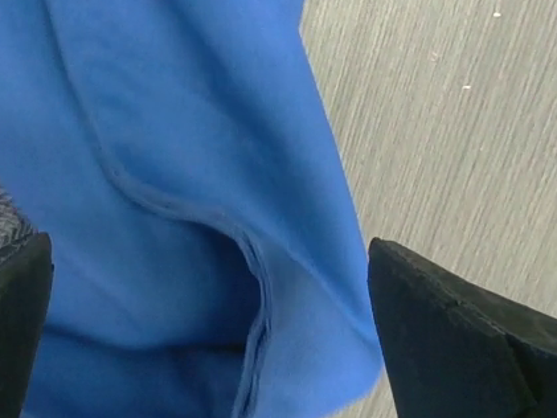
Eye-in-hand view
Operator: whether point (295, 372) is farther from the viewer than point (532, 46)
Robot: no
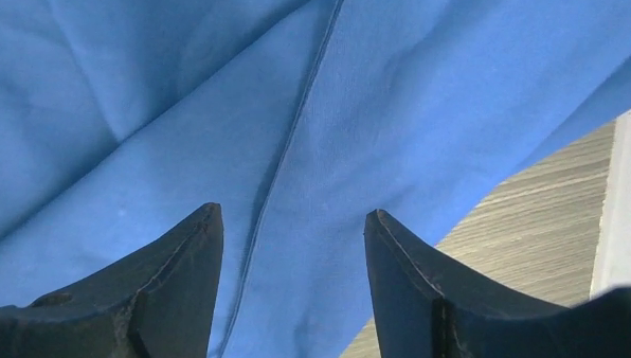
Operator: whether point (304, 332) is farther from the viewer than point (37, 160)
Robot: yes
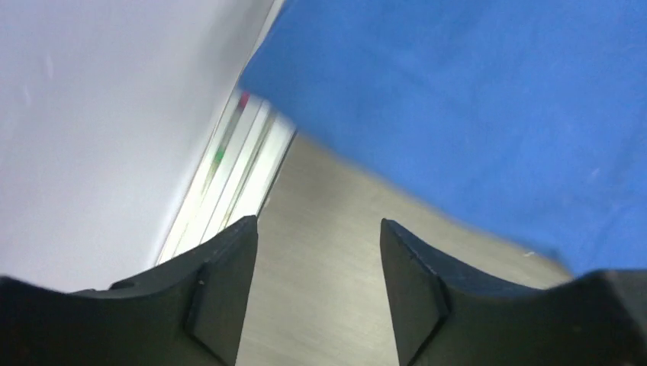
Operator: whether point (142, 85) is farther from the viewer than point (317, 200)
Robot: no
